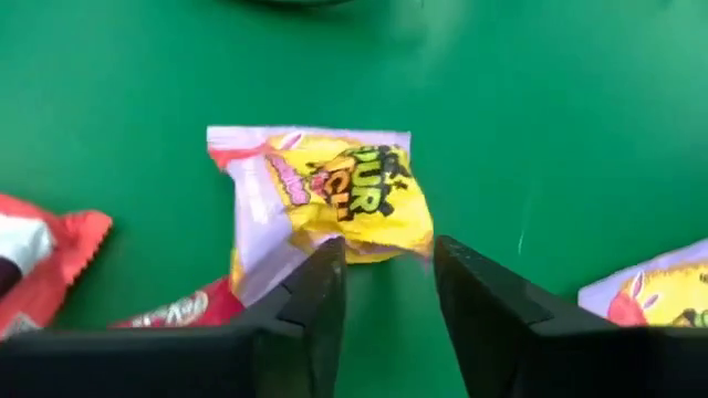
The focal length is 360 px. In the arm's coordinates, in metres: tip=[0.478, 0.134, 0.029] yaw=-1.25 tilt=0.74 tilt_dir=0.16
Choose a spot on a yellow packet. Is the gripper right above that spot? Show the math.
Yellow packet: pixel (333, 199)
Where the gripper would land: (386, 258)
Gap right in the picture ≈ -0.017 m
Gap up in the picture ≈ 0.014 m
Picture right, in the arm's axes = (cos(yaw), sin(yaw)) = (cos(-1.25), sin(-1.25)) = (0.315, -0.949)
Picture up, in the arm's axes = (-sin(yaw), cos(yaw)) = (0.949, 0.315)
Move = gap right · picture right + gap up · picture up = -0.017 · (0.315, -0.949) + 0.014 · (0.949, 0.315) = (0.008, 0.021) m
Goal = tip + move = (0.478, 0.134) + (0.008, 0.021) = (0.486, 0.155) m
Length of the move = √(0.008² + 0.021²) = 0.022 m
Lined up (within 0.02 m)? 0.022 ≥ 0.02, so no
